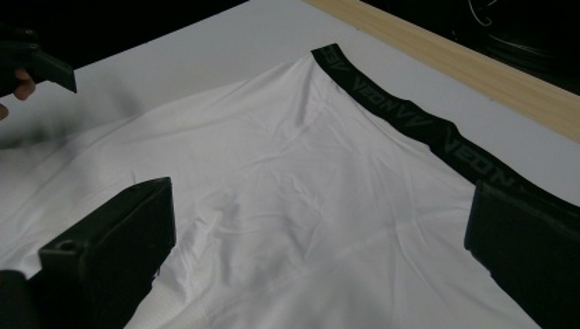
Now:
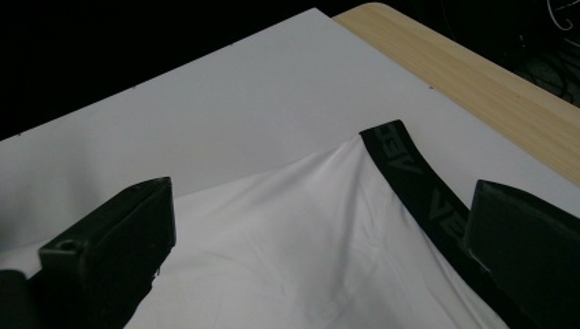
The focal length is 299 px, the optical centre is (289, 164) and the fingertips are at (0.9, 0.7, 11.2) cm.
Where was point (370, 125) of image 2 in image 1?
[317, 46]
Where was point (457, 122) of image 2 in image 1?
[373, 45]
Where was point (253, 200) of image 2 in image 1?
[241, 93]
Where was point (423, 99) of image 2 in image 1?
[352, 34]
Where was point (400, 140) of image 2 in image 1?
[336, 54]
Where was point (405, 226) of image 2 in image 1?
[339, 94]
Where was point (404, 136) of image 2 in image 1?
[338, 52]
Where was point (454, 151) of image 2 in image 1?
[370, 59]
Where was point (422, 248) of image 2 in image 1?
[350, 104]
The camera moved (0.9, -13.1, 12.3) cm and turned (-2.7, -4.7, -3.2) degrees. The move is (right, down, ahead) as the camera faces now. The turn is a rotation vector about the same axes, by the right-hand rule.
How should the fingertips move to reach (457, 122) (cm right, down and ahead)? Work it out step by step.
Match in image 1: (373, 45)
Lens distortion: small
With the camera's turn undone = (373, 45) rotated by (2.7, 4.7, 3.2) degrees = (409, 31)
Parallax in y = 31 - 122 = -91 px
Pixels from centre = 31 - 164 = -133 px
Depth = (focal length * move down - pixels from centre * move ahead) / parallax = (299 * (-13.1) - (-133) * 12.3) / (-91) = (-3916.9 - (-1635.9)) / (-91) = -2281 / (-91) = 25.1 cm
Right of the camera = (x - centre x) * depth / focal length = (457 - 289) * 25.1 / 299 = 14.1 cm
Down from the camera = (y - centre y) * depth / focal length = (122 - 164) * 25.1 / 299 = -3.5 cm
Offset = (right, down, depth) - fingertips = (14.1, -3.5, 25.1) - (0.9, 0.7, 11.2) = (13.2, -4.2, 13.9) cm
Would the fingertips close on that exact spot? no
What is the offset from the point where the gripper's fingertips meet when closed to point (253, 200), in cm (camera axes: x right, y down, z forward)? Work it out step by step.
Match in image 1: (241, 93)
Lens distortion: small
With the camera's turn undone = (241, 93) rotated by (2.7, 4.7, 3.2) degrees = (270, 77)
Parallax in y = 77 - 200 = -123 px
Pixels from centre = 77 - 164 = -87 px
Depth = (focal length * move down - pixels from centre * move ahead) / parallax = (299 * (-13.1) - (-87) * 12.3) / (-123) = (-3916.9 - (-1070.1)) / (-123) = -2846.8 / (-123) = 23.1 cm
Right of the camera = (x - centre x) * depth / focal length = (253 - 289) * 23.1 / 299 = -2.8 cm
Down from the camera = (y - centre y) * depth / focal length = (200 - 164) * 23.1 / 299 = 2.8 cm
Offset = (right, down, depth) - fingertips = (-2.8, 2.8, 23.1) - (0.9, 0.7, 11.2) = (-3.7, 2.1, 11.9) cm
Would the fingertips close on that exact spot? no
